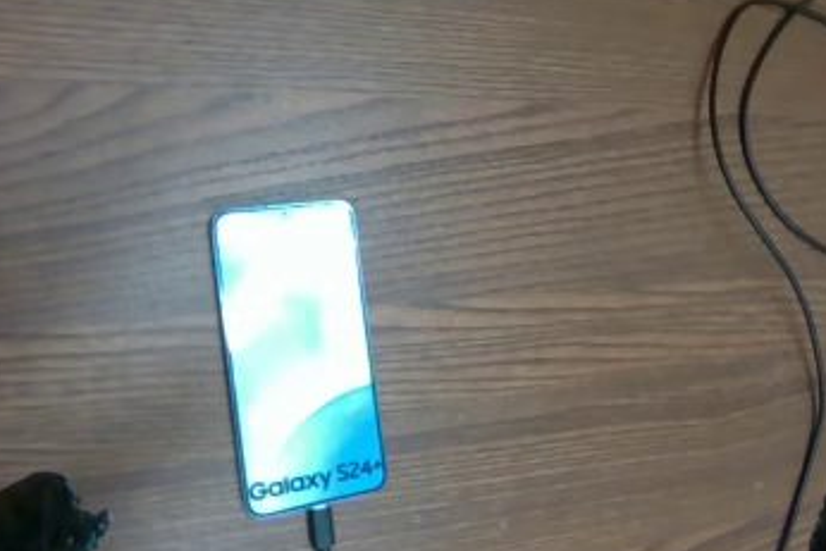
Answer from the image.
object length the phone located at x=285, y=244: 6.2 in
